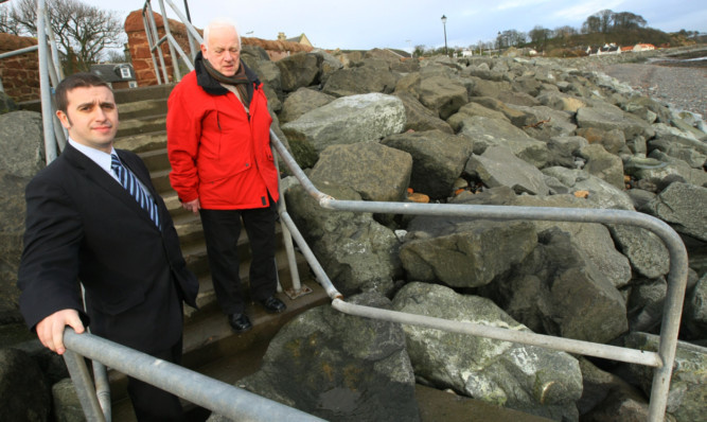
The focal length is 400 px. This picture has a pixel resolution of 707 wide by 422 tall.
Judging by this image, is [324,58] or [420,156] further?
[324,58]

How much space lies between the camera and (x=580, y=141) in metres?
7.37

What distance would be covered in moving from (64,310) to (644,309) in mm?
4169

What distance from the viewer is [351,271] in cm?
310

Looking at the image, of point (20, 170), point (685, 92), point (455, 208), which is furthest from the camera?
point (685, 92)

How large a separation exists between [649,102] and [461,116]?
38.7 ft

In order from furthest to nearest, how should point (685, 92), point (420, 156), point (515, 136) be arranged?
point (685, 92) > point (515, 136) > point (420, 156)

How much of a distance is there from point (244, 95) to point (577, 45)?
77.9 metres

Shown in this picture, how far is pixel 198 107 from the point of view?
216cm

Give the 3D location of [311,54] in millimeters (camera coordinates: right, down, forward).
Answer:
(-835, -3079, 7934)

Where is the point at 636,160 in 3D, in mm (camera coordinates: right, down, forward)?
(5033, -895, 7164)

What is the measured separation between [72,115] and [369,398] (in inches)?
69.3

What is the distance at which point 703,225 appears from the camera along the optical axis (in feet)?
13.9

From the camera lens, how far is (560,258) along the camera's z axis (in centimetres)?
310

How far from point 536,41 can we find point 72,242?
2995 inches

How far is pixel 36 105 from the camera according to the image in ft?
15.0

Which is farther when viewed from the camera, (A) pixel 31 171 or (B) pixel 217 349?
(A) pixel 31 171

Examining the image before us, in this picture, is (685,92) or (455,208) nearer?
(455,208)

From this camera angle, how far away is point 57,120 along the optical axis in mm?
2693

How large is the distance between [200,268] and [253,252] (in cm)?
66

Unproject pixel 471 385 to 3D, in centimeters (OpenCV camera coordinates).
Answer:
(67, 99, 228)

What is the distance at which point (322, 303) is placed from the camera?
2.84 metres

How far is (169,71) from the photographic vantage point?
7.24 meters
